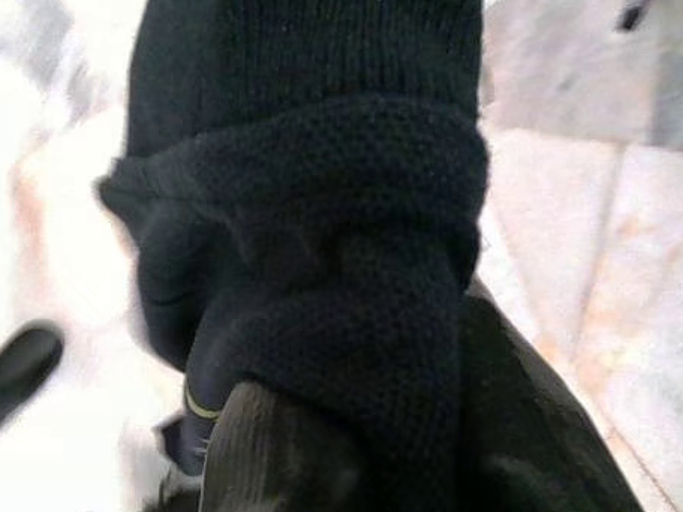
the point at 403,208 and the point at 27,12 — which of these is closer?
the point at 403,208

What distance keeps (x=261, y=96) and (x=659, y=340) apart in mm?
881

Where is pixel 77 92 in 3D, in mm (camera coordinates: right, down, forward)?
(-381, -236, 863)

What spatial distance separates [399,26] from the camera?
6.6cm

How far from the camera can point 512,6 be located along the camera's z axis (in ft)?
3.22

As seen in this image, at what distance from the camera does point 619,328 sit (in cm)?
82.8

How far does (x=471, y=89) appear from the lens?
0.07 meters

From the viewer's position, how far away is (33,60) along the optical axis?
87.6 centimetres

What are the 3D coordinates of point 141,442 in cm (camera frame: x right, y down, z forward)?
(-24.5, 22.8, 71.9)

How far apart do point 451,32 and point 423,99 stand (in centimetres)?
1.0

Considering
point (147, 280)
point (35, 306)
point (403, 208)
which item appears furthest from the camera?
point (35, 306)

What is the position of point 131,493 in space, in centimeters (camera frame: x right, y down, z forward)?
(-25.3, 28.5, 70.1)

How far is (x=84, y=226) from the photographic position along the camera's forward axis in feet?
2.61

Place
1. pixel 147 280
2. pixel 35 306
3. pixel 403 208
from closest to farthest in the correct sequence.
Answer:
pixel 403 208 → pixel 147 280 → pixel 35 306

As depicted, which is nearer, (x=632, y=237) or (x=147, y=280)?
(x=147, y=280)

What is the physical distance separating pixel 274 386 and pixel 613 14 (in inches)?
43.04

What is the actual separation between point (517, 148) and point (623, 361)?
328mm

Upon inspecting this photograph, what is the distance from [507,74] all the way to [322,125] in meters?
0.95

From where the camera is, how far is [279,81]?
0.226ft

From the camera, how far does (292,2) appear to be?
0.07 metres

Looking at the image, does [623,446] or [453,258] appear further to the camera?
[623,446]

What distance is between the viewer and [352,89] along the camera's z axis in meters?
0.07
